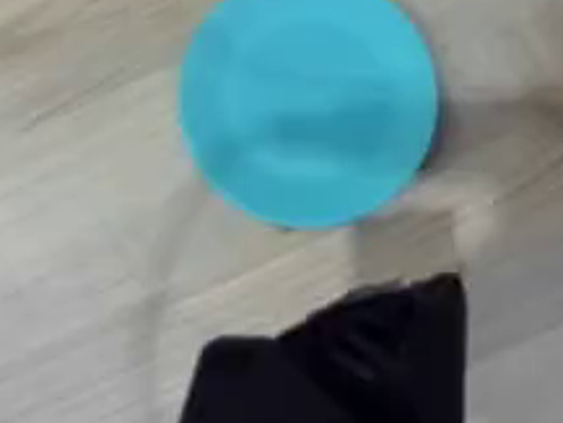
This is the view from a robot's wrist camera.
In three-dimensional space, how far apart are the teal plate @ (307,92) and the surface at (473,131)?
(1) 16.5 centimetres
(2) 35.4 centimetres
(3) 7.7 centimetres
3
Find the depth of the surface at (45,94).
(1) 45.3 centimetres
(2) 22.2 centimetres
1
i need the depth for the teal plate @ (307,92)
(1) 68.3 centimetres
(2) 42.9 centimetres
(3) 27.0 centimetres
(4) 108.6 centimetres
2
